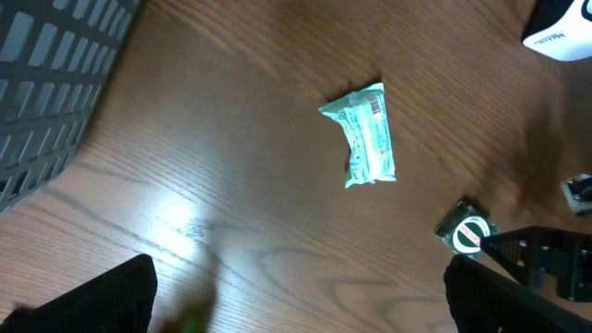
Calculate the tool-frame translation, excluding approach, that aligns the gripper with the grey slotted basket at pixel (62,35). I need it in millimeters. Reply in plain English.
Move 151 mm to the left and 64 mm up.

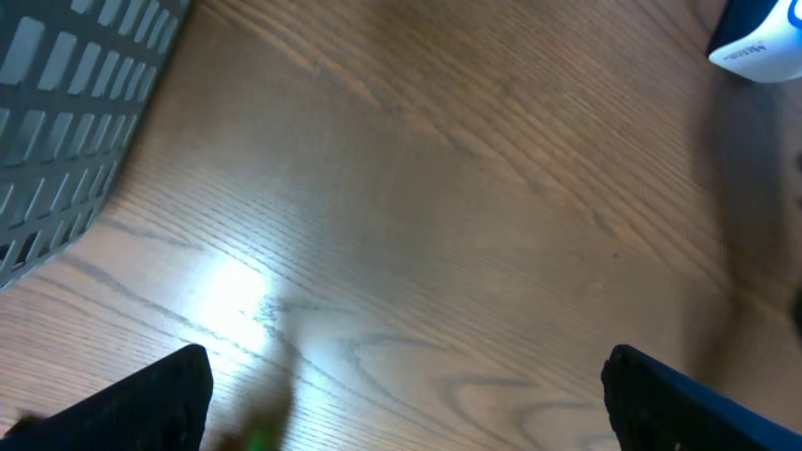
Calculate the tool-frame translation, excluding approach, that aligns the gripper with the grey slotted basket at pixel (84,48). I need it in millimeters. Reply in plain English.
Move 151 mm to the left and 64 mm up.

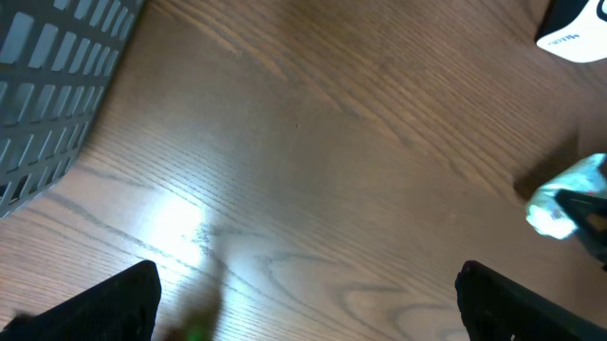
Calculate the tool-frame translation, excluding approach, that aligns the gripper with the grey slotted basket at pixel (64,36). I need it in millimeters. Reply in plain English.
Move 151 mm to the left and 64 mm up.

